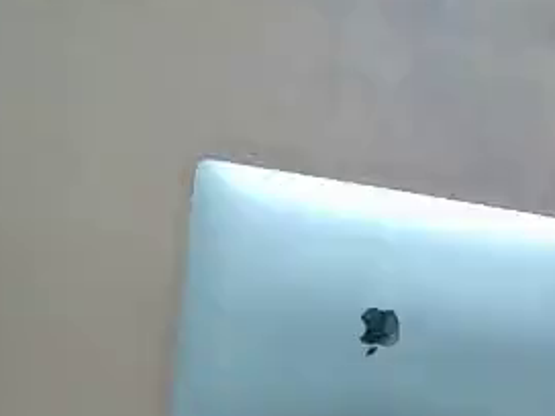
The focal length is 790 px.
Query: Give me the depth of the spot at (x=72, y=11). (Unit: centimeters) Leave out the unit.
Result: 63.3
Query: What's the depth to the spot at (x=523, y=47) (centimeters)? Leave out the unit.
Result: 55.4
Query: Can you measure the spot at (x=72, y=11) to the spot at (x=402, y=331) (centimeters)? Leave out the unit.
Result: 33.8
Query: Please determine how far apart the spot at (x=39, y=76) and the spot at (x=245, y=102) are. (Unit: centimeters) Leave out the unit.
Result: 15.7
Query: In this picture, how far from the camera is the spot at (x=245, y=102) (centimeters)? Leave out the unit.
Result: 60.5
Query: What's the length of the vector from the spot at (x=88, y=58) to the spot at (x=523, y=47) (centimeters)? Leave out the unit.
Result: 31.9
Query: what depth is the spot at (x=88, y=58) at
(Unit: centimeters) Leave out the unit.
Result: 63.2
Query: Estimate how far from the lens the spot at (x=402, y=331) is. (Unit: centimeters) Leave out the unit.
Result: 57.8
